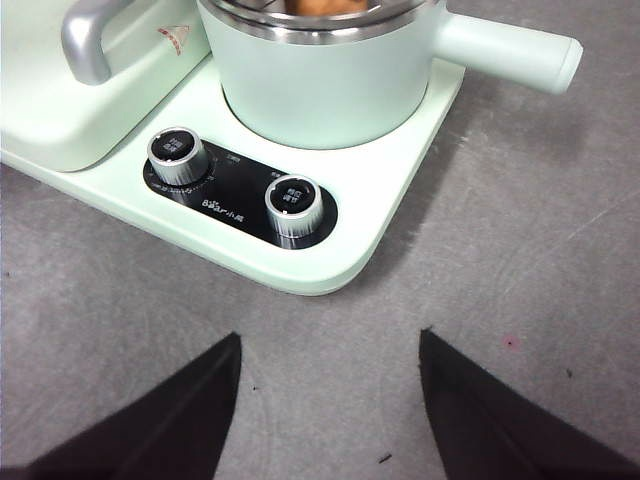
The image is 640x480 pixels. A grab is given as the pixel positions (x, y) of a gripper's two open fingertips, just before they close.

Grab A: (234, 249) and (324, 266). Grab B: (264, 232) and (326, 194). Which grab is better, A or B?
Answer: B

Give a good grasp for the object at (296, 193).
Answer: [[251, 216], [339, 206]]

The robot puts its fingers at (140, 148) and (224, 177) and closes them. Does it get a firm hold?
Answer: Yes

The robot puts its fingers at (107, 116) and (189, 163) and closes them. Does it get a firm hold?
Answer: No

